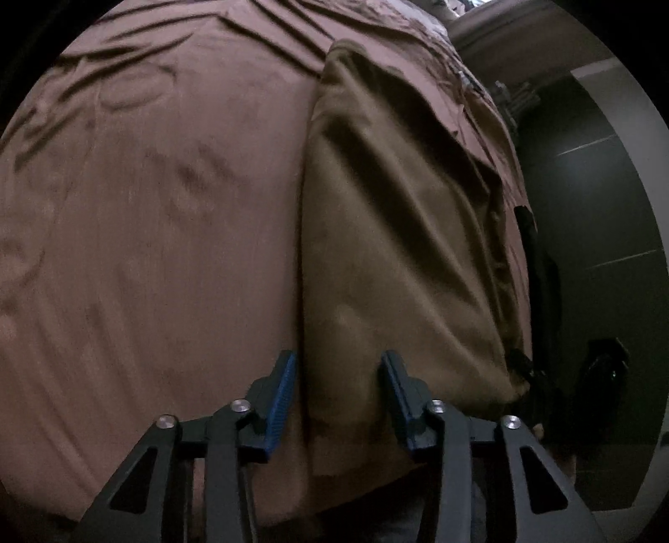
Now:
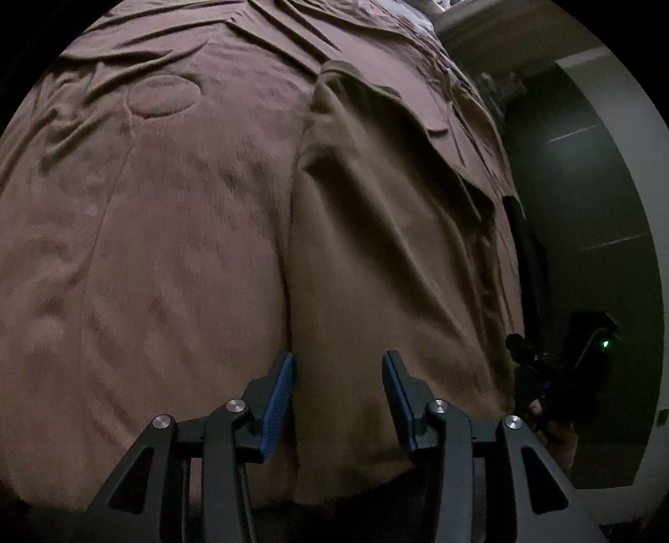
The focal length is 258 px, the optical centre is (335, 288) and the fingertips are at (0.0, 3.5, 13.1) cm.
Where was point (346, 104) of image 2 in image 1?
[356, 78]
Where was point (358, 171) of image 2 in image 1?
[371, 139]
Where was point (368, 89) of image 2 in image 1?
[377, 68]
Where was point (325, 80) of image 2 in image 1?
[334, 57]
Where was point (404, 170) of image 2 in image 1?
[415, 145]
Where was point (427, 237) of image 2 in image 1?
[441, 205]
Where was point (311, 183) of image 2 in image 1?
[325, 146]
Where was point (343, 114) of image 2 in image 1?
[354, 87]
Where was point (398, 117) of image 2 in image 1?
[407, 96]
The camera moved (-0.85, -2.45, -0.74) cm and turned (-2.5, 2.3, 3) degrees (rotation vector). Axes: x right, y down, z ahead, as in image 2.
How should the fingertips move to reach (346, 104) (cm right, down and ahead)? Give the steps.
Match in image 1: (356, 78)
Lens distortion: too large to triangulate
Depth ~ 17.4 cm
Right of the camera ~ 0.9 cm
Down from the camera ~ -15.3 cm
Offset = (right, down, depth) - fingertips = (0.9, -15.3, 17.4) - (0.0, 3.5, 13.1) = (0.9, -18.8, 4.3) cm
If I closed now, would that point be between the fingertips? no
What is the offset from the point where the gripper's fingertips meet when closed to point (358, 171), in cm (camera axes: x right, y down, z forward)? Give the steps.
Match in image 1: (371, 139)
Lens distortion: too large to triangulate
Depth ~ 14.6 cm
Right of the camera ~ 1.4 cm
Down from the camera ~ -7.2 cm
Offset = (right, down, depth) - fingertips = (1.4, -7.2, 14.6) - (0.0, 3.5, 13.1) = (1.4, -10.7, 1.5) cm
If I closed now, would that point be between the fingertips? no
